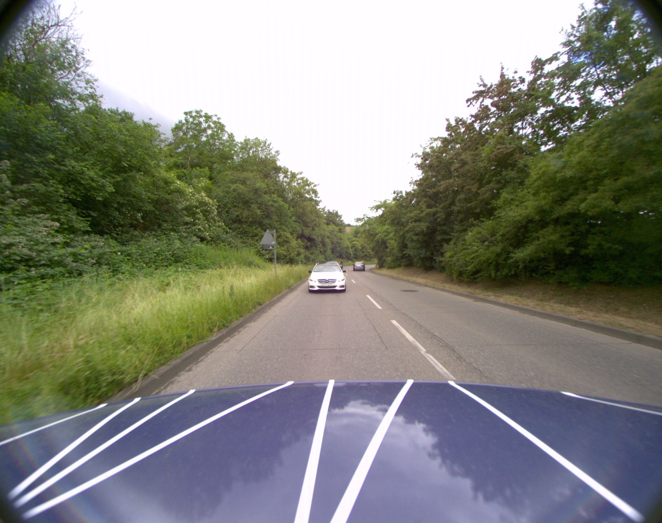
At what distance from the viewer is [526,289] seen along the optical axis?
8634 mm

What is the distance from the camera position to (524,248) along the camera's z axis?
8328 mm

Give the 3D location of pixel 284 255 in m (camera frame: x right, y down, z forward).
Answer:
(-5.09, -0.91, 24.65)

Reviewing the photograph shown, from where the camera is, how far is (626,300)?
586 cm

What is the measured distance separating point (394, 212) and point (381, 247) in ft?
45.6

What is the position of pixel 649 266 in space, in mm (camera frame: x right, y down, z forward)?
(7628, 61, 5596)

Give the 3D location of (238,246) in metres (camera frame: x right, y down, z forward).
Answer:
(-8.18, -1.57, 20.21)

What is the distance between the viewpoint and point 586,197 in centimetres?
522

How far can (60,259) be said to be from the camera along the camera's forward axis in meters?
7.50

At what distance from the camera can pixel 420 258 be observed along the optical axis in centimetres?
1804

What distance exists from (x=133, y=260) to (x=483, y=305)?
15495 mm

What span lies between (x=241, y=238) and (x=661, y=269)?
964 inches

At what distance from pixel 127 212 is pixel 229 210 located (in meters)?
10.2

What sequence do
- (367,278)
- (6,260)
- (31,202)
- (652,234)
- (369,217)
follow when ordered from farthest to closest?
(369,217) → (367,278) → (31,202) → (6,260) → (652,234)

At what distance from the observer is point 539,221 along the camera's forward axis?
699cm

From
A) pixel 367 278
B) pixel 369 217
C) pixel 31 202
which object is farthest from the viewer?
pixel 369 217

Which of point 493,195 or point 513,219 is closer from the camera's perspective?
point 513,219

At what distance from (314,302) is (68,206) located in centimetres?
1136

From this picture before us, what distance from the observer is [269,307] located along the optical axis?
8.05 meters

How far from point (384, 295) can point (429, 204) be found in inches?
328

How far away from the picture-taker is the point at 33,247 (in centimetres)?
693

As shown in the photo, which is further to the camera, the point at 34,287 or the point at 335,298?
the point at 335,298

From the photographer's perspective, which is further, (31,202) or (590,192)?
(31,202)
